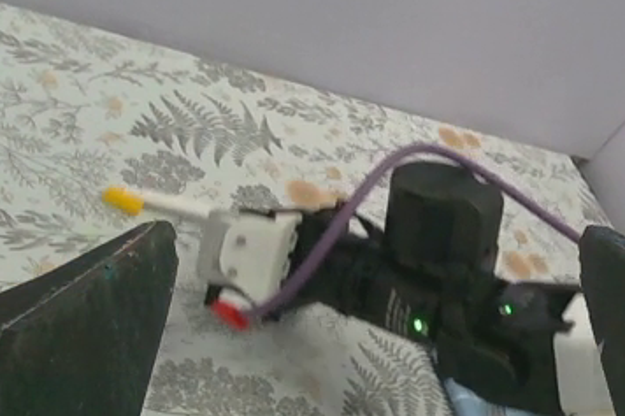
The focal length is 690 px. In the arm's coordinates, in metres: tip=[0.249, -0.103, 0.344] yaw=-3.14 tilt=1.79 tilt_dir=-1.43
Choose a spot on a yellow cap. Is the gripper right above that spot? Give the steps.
Yellow cap: at (118, 197)
Where the gripper would land: below the image
Offset right in the image ≈ -0.055 m
Offset up in the image ≈ 0.307 m
Image right, in the arm's axes = (cos(yaw), sin(yaw)) = (cos(-3.14), sin(-3.14)) = (-1.000, -0.002)
Image up, in the arm's axes = (-sin(yaw), cos(yaw)) = (0.002, -1.000)
Move = offset right * image right + offset up * image up = -0.055 * (-1.000, -0.002) + 0.307 * (0.002, -1.000) = (0.056, -0.307) m
Target = tip + move = (0.249, -0.103) + (0.056, -0.307) = (0.305, -0.410) m
Distance to move = sqrt(0.056^2 + (-0.307)^2) = 0.312 m
Lined up (within 0.02 m)? 0.312 >= 0.02, so no
